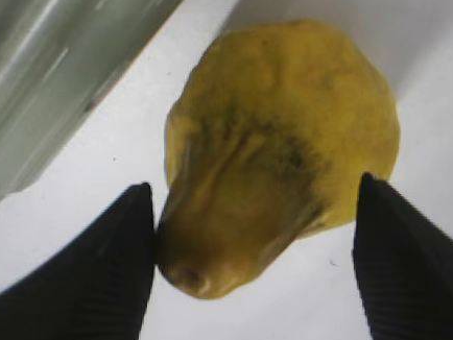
Under 3 cm from my fingertips to the pear? Yes or no? Yes
Under 20 cm from my fingertips to the lunch box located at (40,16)? Yes or no? Yes
